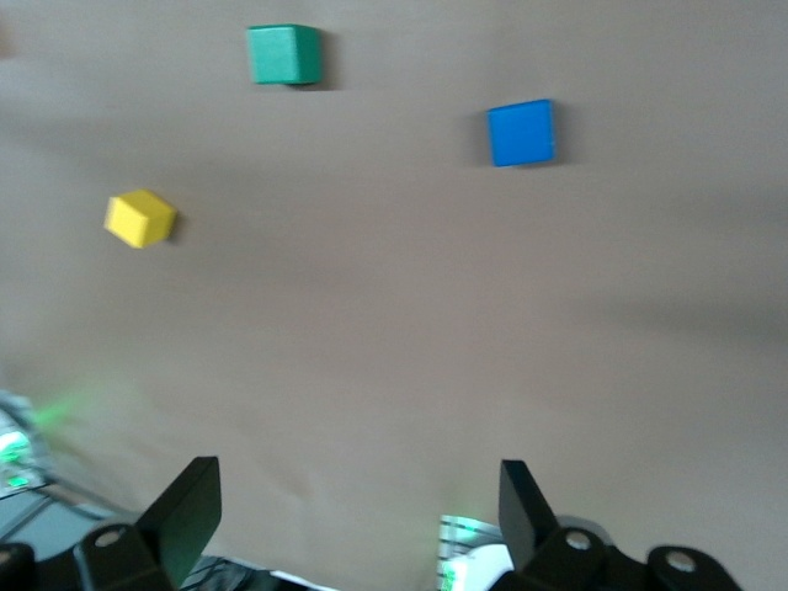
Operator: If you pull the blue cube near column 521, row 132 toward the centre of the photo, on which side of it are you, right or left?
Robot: left
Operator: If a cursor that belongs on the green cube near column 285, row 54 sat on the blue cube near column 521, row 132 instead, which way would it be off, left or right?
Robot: right
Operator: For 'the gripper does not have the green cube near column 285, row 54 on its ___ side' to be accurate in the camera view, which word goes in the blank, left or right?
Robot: right
